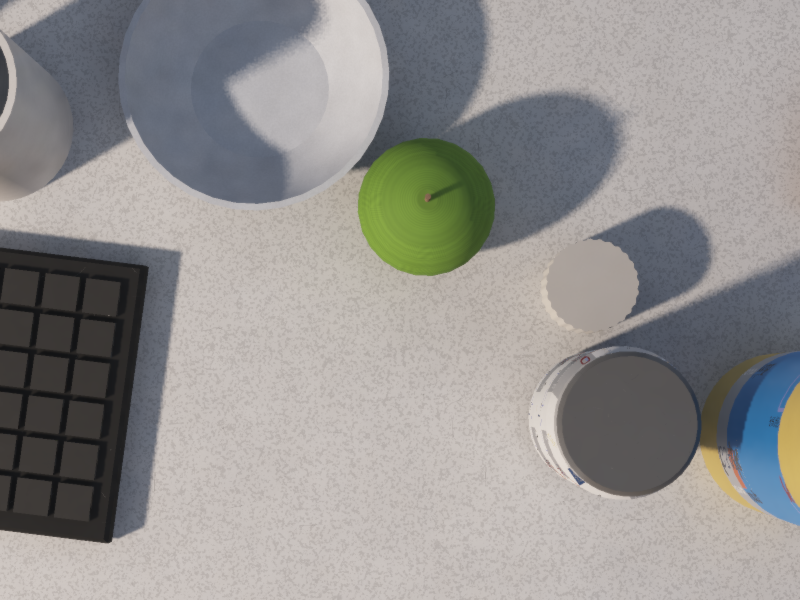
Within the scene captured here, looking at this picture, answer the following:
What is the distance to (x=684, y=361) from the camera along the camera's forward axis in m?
0.726

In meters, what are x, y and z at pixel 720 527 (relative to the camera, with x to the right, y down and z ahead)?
(0.151, 0.107, 0.722)

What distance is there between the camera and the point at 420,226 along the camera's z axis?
2.209 ft

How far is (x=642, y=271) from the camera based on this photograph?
72.9cm

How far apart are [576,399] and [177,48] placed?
0.260 m

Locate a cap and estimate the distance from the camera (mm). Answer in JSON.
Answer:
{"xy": [589, 286], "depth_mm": 701}

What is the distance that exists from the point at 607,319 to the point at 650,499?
9.1 centimetres

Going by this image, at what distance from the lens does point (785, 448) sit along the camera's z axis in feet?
1.848

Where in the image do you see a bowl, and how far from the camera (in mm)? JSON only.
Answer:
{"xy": [253, 95], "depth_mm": 729}

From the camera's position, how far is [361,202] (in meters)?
0.691

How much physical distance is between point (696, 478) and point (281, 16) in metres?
0.294

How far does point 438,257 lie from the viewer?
2.236 feet

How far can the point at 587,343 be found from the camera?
28.61 inches

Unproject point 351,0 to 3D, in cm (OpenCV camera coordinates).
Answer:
(-2.2, -13.8, 70.4)

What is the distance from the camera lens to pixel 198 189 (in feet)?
2.289

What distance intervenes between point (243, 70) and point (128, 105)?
2.45 inches
